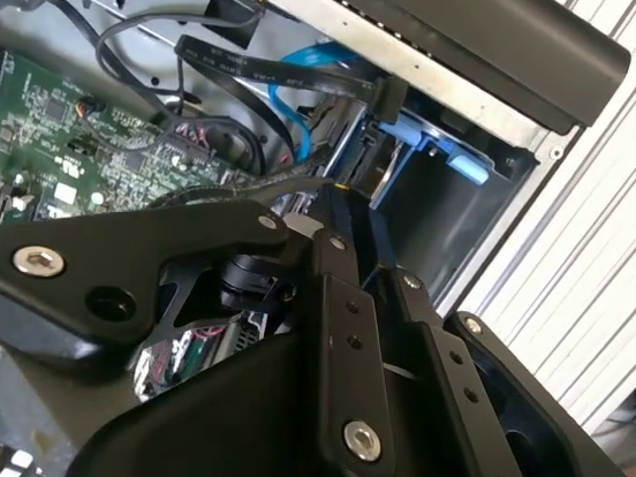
1. Which is closest to the camera between pixel x=57, y=413 and pixel x=429, y=141?
pixel x=57, y=413
2. Would you say pixel x=44, y=337 lies more than 0.09 metres from where the camera is? (yes/no)
no
3. how far away is pixel x=471, y=391 from the camera in this shot
In meters, please.
0.084
4. Pixel x=368, y=106 is how far from the camera in meters?
0.148
5. Give the depth of pixel x=369, y=357 relative to the camera. In meters, please.
0.082
6. Distance of pixel x=510, y=203 from the lens in meters?
0.177
